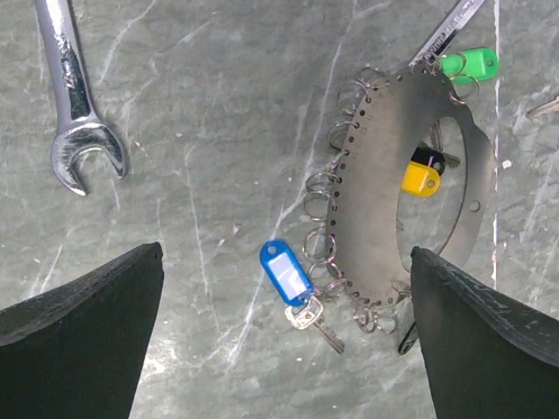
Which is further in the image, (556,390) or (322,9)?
(322,9)

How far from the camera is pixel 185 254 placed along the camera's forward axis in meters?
0.33

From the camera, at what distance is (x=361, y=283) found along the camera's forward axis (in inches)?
13.38

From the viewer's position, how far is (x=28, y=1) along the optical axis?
0.30 m

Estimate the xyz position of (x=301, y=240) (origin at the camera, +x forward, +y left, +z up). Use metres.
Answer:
(0.336, -0.016, -0.022)

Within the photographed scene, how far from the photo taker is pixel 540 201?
1.179 feet

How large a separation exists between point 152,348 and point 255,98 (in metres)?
0.18

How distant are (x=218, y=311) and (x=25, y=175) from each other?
15.0 centimetres

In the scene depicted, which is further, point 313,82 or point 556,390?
point 313,82

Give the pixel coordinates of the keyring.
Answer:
(375, 184)

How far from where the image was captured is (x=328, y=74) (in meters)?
0.33

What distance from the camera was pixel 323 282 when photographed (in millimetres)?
340

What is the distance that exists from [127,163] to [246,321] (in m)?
0.13

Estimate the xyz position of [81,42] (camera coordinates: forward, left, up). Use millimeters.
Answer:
(309, 124, 106)

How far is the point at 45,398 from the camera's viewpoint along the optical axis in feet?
0.28

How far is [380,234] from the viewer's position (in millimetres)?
336

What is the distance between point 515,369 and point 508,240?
12.41 inches

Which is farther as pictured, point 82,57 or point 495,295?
point 82,57
